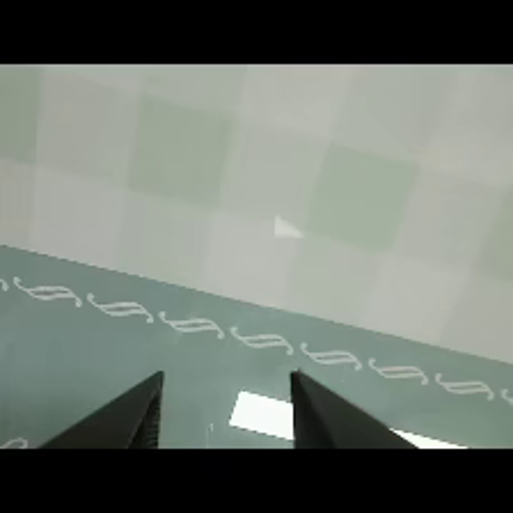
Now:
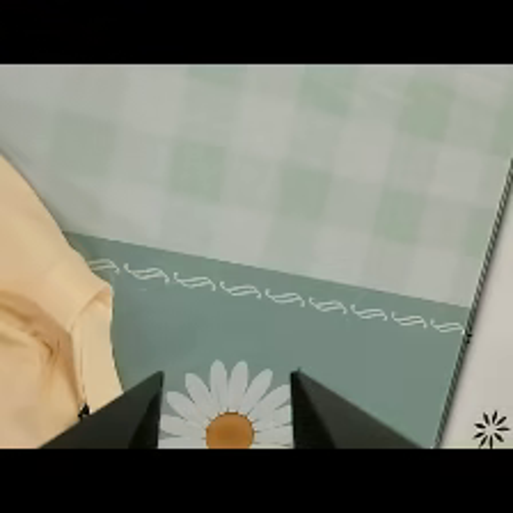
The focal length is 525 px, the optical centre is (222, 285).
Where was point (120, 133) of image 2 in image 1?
[234, 137]
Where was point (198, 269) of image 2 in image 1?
[334, 340]
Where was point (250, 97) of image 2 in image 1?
out of view
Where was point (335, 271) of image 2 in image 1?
out of view
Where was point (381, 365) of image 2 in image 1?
out of view
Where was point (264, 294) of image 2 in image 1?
[429, 381]
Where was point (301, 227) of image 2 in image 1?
[511, 294]
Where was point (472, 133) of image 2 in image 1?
out of view
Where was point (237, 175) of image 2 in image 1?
[418, 208]
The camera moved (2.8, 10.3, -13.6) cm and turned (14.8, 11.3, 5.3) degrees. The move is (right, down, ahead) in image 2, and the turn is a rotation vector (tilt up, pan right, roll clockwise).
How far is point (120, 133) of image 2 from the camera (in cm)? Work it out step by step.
Same point in image 1: (234, 137)
Lens distortion: small
With the camera's turn undone = (234, 137) rotated by (-14.8, -11.3, -5.3) degrees = (123, 280)
Parallax in y = 280 − 133 = 147 px
Pixels from centre = 280 − 285 = -5 px
Depth = (focal length × move down − pixels from centre × move ahead) / parallax = (525 × 10.3 − (-5) × (-13.6)) / 147 = (5407.5 − 68) / 147 = 5339.5 / 147 = 36.3 cm
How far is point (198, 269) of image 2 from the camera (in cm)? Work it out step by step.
Same point in image 1: (334, 340)
Lens distortion: small
With the camera's turn undone = (334, 340) rotated by (-14.8, -11.3, -5.3) degrees = (243, 475)
Parallax in y = 475 − 269 = 206 px
Pixels from centre = 475 − 285 = 190 px
Depth = (focal length × move down − pixels from centre × move ahead) / parallax = (525 × 10.3 − 190 × (-13.6)) / 206 = (5407.5 − (-2584)) / 206 = 7991.5 / 206 = 38.8 cm
